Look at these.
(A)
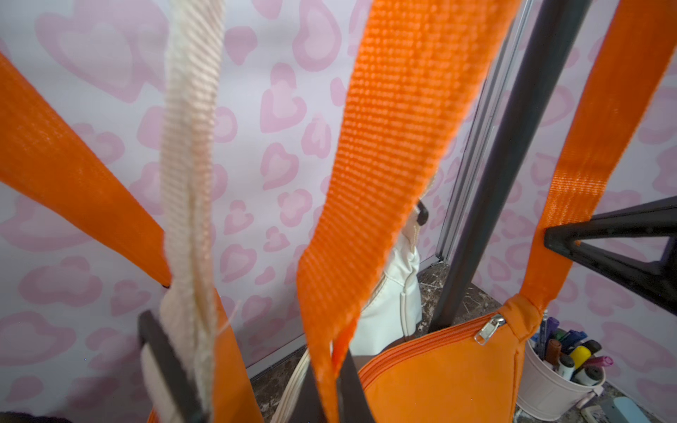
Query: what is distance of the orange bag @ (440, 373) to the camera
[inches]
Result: about 9.9 inches
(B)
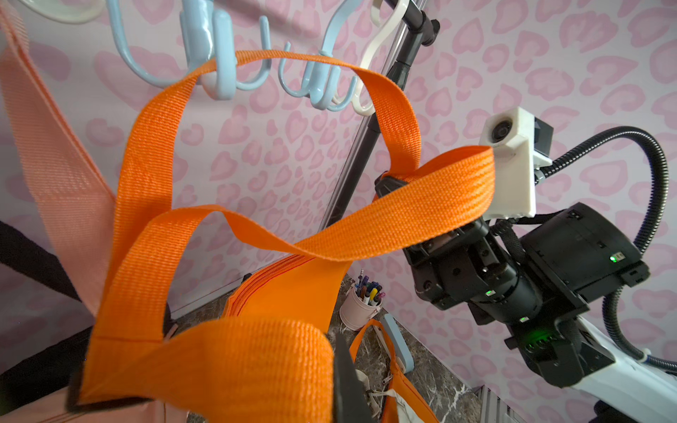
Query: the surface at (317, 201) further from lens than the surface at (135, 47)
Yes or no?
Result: yes
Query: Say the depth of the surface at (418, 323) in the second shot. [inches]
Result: about 33.2 inches
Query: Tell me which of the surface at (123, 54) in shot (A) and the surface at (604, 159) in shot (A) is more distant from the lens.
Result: the surface at (123, 54) in shot (A)
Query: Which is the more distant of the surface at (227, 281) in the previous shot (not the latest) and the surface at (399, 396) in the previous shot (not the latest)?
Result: the surface at (227, 281) in the previous shot (not the latest)
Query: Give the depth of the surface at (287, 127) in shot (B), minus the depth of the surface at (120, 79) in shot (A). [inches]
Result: 13.5 inches
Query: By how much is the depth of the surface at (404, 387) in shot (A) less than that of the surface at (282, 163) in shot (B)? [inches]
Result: 14.7 inches
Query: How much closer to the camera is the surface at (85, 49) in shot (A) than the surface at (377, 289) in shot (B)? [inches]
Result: 19.4 inches
